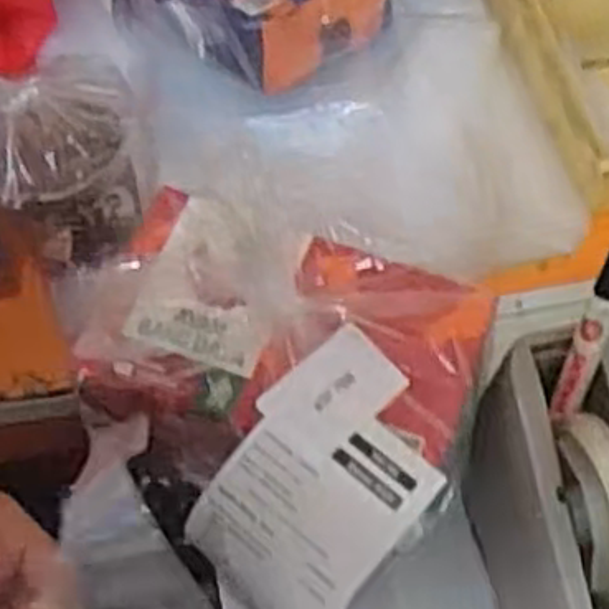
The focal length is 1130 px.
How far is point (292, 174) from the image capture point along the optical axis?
2.309 feet

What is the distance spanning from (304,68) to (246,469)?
309 mm

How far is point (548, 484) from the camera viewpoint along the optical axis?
522 millimetres

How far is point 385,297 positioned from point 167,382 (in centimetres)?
10.7

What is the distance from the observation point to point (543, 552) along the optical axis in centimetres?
52.3

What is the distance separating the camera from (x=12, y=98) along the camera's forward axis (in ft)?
1.880

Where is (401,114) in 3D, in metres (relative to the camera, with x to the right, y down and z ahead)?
(0.062, -0.120, 0.721)

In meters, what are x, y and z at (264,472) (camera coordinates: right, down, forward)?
(-0.017, 0.073, 0.490)

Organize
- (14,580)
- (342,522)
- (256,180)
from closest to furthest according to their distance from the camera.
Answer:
(14,580) → (342,522) → (256,180)

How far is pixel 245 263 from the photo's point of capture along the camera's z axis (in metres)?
0.522

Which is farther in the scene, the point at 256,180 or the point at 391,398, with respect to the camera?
the point at 256,180

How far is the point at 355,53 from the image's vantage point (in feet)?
2.395

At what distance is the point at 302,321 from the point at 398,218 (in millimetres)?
203

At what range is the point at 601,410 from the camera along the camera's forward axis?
52.1cm

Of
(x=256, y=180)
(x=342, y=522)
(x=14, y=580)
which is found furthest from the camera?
(x=256, y=180)

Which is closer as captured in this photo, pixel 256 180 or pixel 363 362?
pixel 363 362

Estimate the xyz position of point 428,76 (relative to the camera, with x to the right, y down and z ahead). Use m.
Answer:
(0.079, -0.146, 0.728)

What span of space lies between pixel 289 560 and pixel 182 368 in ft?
0.320

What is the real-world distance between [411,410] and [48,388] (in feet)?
0.772

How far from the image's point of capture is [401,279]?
0.530 meters

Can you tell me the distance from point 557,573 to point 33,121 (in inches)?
13.30

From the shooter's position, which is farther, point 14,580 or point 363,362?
point 363,362

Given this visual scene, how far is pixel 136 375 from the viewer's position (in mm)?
509
